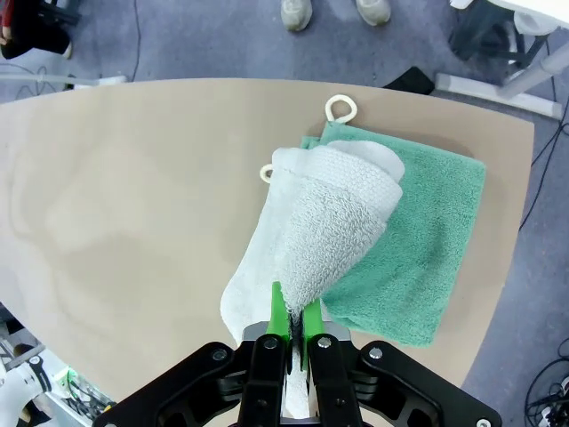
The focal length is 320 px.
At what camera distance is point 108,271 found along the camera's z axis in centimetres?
44.8

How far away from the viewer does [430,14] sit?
37.15 inches

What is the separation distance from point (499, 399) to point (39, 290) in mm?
1758

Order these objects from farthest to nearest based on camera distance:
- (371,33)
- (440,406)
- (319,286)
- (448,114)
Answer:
1. (371,33)
2. (448,114)
3. (319,286)
4. (440,406)

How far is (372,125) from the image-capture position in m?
0.286

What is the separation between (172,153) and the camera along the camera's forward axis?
1.203ft

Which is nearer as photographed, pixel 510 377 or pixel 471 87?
pixel 471 87

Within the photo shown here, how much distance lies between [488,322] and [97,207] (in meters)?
0.533

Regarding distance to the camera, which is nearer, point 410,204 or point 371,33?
point 410,204

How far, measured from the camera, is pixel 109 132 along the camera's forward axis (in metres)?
0.400

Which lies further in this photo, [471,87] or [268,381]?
[471,87]

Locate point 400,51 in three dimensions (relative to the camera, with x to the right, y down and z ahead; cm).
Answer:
(41.8, -61.7, 101.2)

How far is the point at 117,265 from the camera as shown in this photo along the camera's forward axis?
436 mm

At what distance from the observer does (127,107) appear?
382mm

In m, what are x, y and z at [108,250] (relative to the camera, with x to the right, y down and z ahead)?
(-0.270, 0.045, 0.439)

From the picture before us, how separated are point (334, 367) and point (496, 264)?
10.11 inches

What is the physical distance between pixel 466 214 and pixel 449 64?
3.303 ft

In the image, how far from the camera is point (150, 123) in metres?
0.372

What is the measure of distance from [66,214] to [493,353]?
1.508 m

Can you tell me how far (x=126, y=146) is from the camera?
392mm

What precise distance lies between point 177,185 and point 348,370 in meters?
0.326

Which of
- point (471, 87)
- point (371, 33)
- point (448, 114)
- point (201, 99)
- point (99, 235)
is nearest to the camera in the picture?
point (448, 114)

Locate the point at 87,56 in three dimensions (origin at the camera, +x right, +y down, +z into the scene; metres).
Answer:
(-1.225, -1.015, 1.545)
